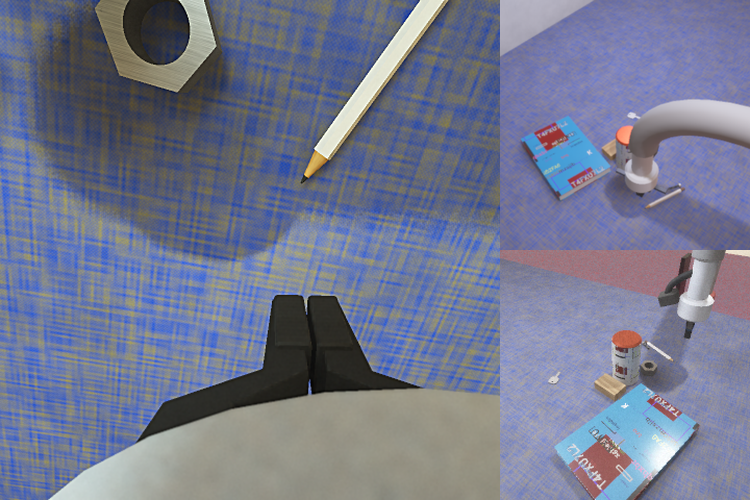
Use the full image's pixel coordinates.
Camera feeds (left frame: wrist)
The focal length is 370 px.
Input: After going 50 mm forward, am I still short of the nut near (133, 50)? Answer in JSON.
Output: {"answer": true}
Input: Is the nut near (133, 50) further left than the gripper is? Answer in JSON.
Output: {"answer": true}
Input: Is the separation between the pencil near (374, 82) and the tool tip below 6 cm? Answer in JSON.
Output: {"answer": false}
